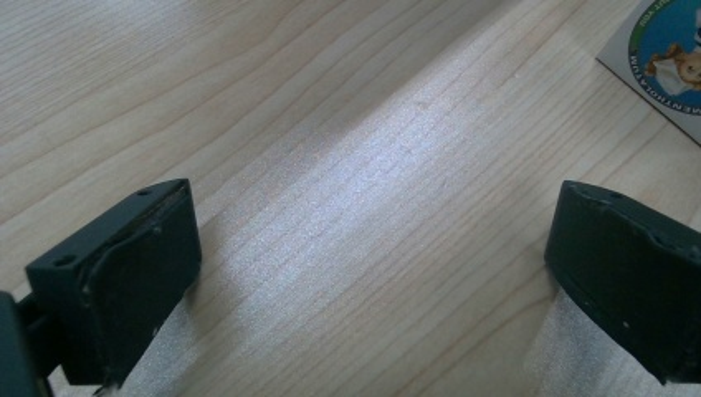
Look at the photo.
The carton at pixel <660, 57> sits 11 cm from the camera.
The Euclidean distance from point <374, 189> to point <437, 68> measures 5 cm.
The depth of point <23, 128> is 11 cm.
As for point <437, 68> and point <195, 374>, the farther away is point <437, 68>.
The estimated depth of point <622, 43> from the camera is 12 cm.
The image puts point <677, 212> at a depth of 11 cm.
